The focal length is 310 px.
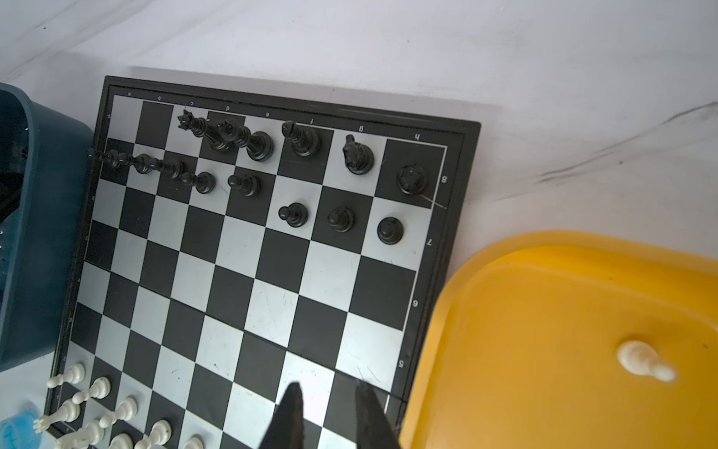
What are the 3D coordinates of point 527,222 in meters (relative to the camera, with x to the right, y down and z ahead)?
(0.099, -0.001, 0.194)

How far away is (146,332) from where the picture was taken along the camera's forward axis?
0.23m

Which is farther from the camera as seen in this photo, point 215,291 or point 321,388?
point 215,291

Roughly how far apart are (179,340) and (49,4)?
389 millimetres

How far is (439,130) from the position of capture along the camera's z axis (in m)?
0.19

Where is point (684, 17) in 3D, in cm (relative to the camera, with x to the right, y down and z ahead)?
(17.1, -10.2, 18.2)

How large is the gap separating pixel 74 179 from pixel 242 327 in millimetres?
203

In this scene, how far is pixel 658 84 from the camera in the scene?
18.3 cm

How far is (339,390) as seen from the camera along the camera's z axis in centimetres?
19.5

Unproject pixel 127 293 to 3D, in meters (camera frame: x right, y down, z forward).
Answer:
(-0.197, 0.055, 0.238)

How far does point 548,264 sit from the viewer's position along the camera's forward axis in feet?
0.60

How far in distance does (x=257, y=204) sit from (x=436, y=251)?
125 millimetres

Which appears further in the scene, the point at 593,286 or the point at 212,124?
the point at 212,124

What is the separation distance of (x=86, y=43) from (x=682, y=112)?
0.48 metres

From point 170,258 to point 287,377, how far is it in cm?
12.8

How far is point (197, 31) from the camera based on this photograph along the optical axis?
256 millimetres

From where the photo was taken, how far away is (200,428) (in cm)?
21.7

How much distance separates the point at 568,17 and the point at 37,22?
514mm

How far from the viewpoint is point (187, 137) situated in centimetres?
23.0

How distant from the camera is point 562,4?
0.639ft
